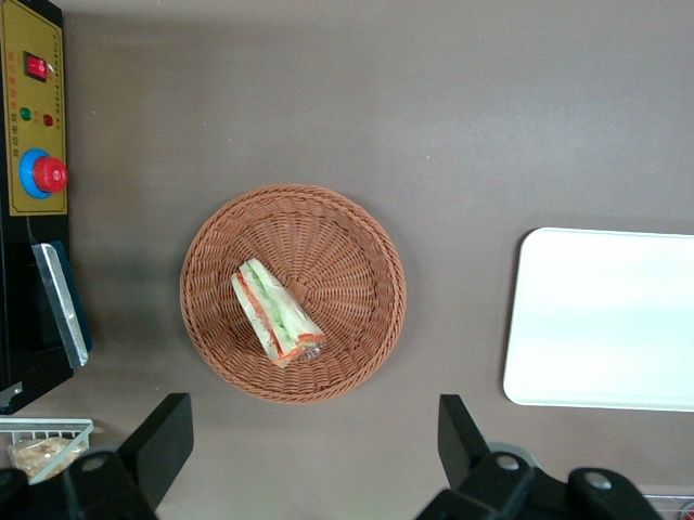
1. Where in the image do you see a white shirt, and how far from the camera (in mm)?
I don't see the white shirt anywhere in the frame.
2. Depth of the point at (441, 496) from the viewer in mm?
87 mm
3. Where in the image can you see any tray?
(606, 325)
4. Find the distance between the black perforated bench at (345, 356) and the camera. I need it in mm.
The camera can't see the black perforated bench from here.
